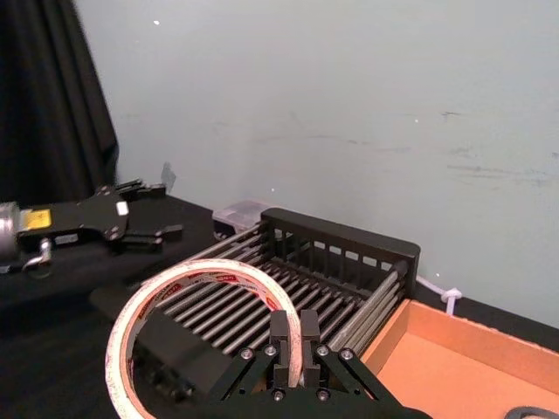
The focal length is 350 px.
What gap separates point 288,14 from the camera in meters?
0.485

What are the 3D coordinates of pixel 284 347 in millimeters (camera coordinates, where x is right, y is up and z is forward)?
(1, -60, 154)

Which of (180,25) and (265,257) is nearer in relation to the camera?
(265,257)

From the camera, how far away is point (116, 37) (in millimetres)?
808

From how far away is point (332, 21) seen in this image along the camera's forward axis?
44.4cm

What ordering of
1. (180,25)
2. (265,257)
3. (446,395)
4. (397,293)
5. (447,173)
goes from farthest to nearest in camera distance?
(180,25) → (265,257) → (447,173) → (397,293) → (446,395)

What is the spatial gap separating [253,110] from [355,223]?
0.258 metres

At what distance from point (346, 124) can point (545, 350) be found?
33.4 centimetres

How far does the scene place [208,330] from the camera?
37.2cm

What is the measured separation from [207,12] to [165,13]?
0.425ft

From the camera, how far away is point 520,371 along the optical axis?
31.0 cm

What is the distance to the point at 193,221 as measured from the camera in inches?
27.34

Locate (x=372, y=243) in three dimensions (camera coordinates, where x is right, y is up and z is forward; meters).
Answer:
(0.103, -0.032, 0.390)

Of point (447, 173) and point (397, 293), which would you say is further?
point (447, 173)

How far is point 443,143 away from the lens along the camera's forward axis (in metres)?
0.399

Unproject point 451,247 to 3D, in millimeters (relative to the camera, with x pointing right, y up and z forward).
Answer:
(213, -41, 431)

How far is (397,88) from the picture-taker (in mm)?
414

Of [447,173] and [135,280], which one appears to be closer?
[447,173]

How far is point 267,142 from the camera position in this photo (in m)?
0.587

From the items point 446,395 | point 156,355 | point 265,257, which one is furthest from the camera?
point 265,257

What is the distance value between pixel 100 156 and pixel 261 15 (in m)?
0.677

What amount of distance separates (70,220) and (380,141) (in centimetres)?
37.3

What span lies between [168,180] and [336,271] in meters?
0.557
